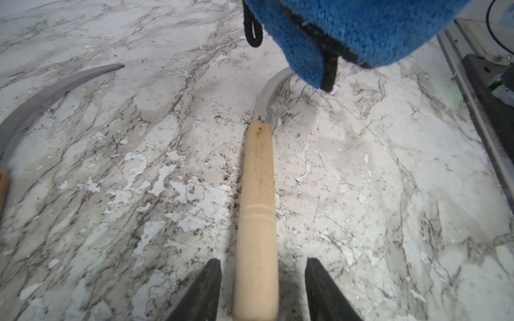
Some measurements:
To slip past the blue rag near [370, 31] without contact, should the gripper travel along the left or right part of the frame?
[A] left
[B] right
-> A
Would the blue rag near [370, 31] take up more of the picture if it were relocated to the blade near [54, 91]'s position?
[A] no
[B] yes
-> A
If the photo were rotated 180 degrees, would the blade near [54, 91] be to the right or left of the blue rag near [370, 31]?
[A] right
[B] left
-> A
